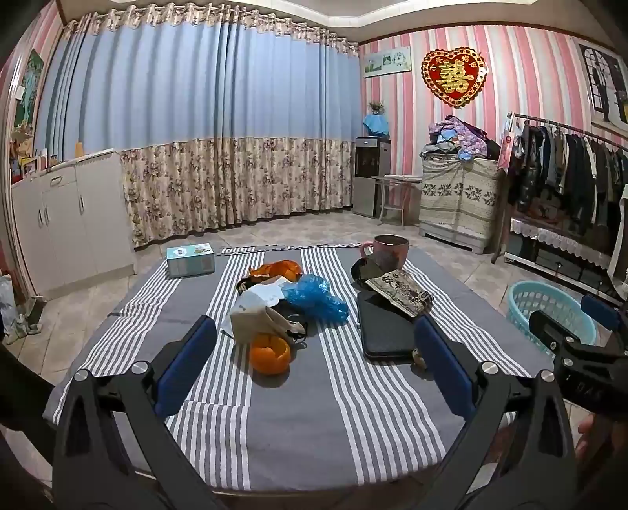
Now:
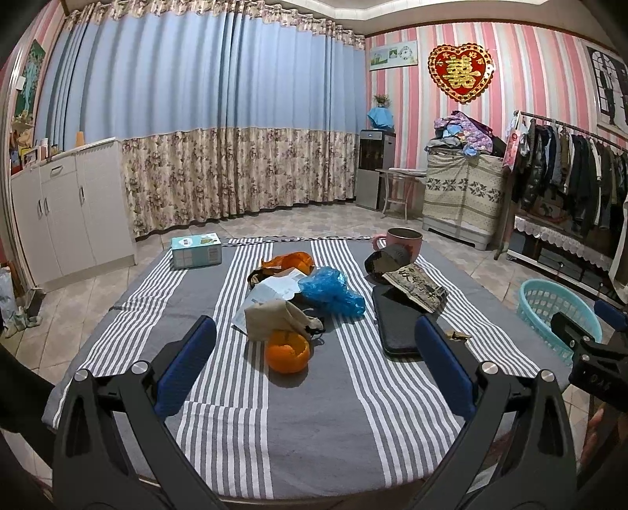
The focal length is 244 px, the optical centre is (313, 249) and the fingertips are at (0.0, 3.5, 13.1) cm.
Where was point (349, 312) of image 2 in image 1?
[332, 317]
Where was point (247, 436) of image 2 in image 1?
[228, 431]
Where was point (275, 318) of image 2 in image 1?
[258, 323]
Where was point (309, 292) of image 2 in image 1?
[292, 298]
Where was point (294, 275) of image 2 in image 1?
[280, 282]
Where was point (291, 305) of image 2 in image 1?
[272, 311]
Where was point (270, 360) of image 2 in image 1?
[254, 361]
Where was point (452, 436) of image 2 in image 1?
[429, 437]
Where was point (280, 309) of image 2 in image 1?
[261, 314]
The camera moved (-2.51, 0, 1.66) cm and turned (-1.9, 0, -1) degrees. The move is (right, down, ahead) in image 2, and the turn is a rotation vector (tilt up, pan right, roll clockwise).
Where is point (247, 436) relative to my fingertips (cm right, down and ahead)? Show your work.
Same point in image 1: (228, 431)
Lens distortion: too large to triangulate
Depth by eye ≈ 15.9 cm
Right of the camera ≈ -5.8 cm
Down from the camera ≈ 16.3 cm
Offset = (right, down, depth) - fingertips = (-5.8, 16.3, 15.9) - (0.0, 3.5, 13.1) = (-5.8, 12.8, 2.8) cm
Between the fingers? no
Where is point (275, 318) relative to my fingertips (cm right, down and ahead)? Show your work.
Same point in image 1: (258, 323)
Lens distortion: too large to triangulate
Depth by eye ≈ 25.1 cm
Right of the camera ≈ -4.1 cm
Down from the camera ≈ 7.4 cm
Offset = (right, down, depth) - fingertips = (-4.1, 7.4, 25.1) - (0.0, 3.5, 13.1) = (-4.1, 3.9, 12.0) cm
Between the fingers? no
